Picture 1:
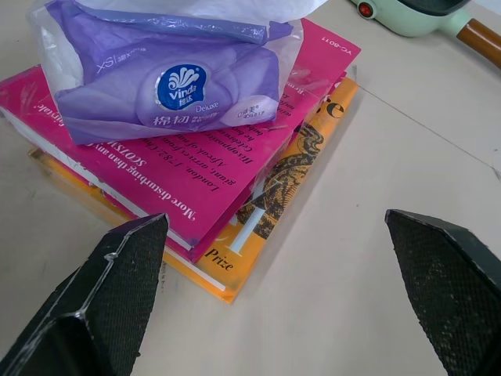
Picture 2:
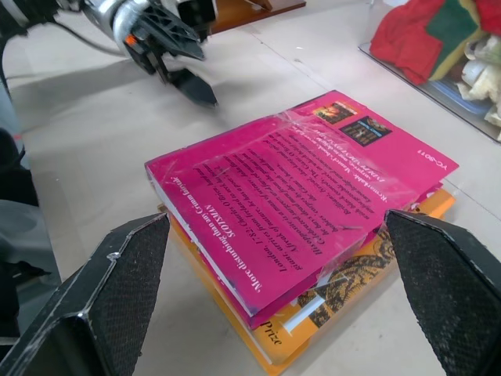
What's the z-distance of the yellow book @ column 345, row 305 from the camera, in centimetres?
Approximately 21.6 centimetres
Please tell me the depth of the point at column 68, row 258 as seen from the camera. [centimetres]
Approximately 25.9 centimetres
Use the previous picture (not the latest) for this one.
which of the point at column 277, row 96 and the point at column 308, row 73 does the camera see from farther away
The point at column 308, row 73
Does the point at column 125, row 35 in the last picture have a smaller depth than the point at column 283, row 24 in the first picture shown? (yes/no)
No
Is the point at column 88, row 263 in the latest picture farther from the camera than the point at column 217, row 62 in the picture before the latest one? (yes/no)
No
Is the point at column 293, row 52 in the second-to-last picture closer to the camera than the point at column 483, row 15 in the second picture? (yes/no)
Yes
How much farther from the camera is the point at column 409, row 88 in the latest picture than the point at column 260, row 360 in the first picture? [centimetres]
27.4 centimetres
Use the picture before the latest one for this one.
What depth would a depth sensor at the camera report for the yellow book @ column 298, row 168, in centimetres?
Approximately 23.3 centimetres
